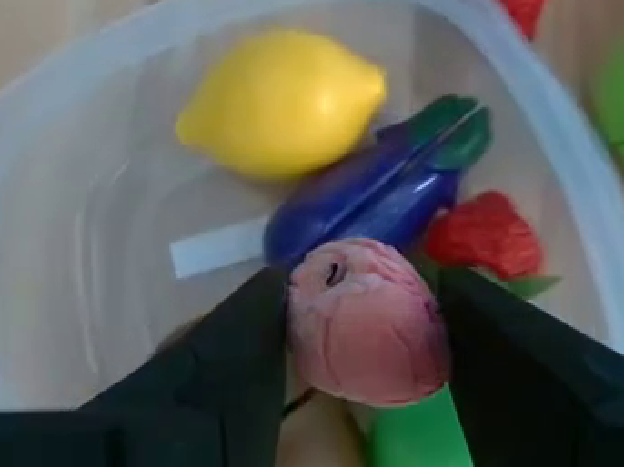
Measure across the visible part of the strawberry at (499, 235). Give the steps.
Physical span ≈ 2.8 cm
Edge pixels: (433, 220), (543, 245)
Apparent span = √((543 − 433)² + (245 − 220)²) = 113 px
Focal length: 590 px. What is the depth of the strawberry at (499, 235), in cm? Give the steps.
Depth = focal length × physical span / apparent span = 590 × 2.8 / 113 = 14.6 cm
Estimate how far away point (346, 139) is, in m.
0.162
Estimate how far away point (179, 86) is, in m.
0.205
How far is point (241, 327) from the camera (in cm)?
7.8
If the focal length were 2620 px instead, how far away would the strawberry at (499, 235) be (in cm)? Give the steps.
Depth = focal length × physical span / apparent span = 2620 × 2.8 / 113 = 64.9 cm
